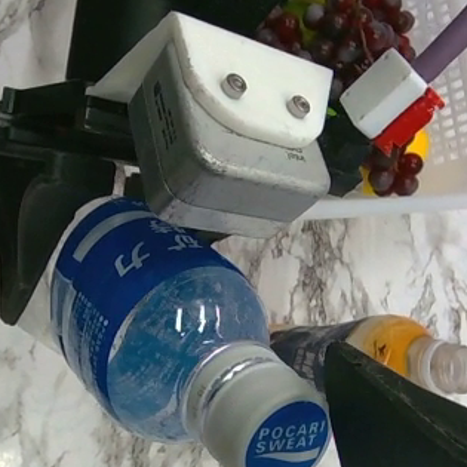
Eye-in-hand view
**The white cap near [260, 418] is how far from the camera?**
133mm

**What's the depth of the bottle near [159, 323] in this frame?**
165mm

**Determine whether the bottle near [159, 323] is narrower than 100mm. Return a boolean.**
True

